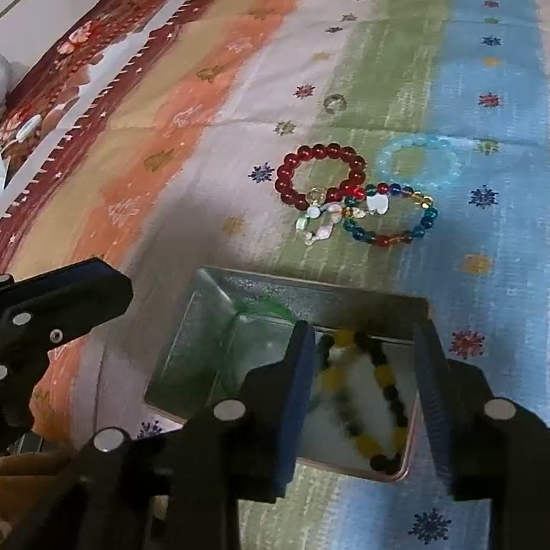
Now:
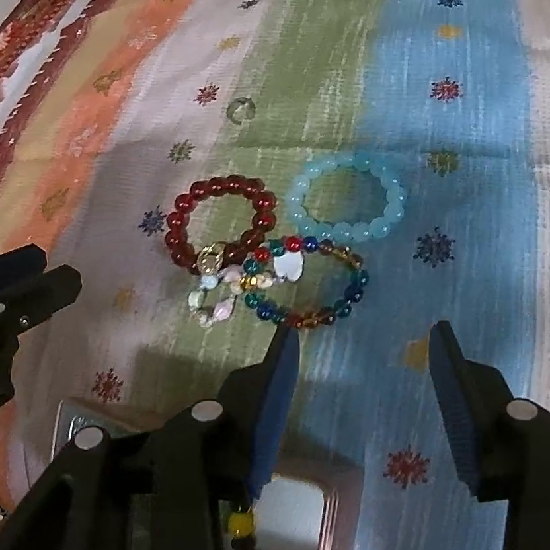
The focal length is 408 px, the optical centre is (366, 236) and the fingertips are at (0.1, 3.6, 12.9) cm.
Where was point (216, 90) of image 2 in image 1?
[312, 89]
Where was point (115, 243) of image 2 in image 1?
[224, 188]
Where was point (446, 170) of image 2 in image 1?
[490, 151]
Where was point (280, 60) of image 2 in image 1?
[364, 72]
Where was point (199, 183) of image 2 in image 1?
[305, 147]
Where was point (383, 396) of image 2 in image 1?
[449, 292]
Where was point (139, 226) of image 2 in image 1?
[249, 176]
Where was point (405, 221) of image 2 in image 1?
[462, 180]
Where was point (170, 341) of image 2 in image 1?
[275, 256]
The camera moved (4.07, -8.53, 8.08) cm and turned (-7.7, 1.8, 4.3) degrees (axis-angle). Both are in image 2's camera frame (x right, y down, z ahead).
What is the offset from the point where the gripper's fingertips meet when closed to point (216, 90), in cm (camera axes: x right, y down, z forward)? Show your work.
In image 1: (312, 89)
Lens distortion: too large to triangulate
Depth by eye ≈ 30.3 cm
Right of the camera ≈ -12.3 cm
Down from the camera ≈ -12.0 cm
From the fingertips = (right, down, depth) − fingertips = (-12.3, -12.0, 30.3) − (0.1, 3.6, 12.9) = (-12.4, -15.6, 17.4) cm
Between the fingers? no
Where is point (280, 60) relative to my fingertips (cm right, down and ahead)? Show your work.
In image 1: (364, 72)
Lens distortion: too large to triangulate
Depth by eye ≈ 30.7 cm
Right of the camera ≈ -7.0 cm
Down from the camera ≈ -14.5 cm
From the fingertips = (right, down, depth) − fingertips = (-7.0, -14.5, 30.7) − (0.1, 3.6, 12.9) = (-7.1, -18.1, 17.8) cm
Between the fingers? no
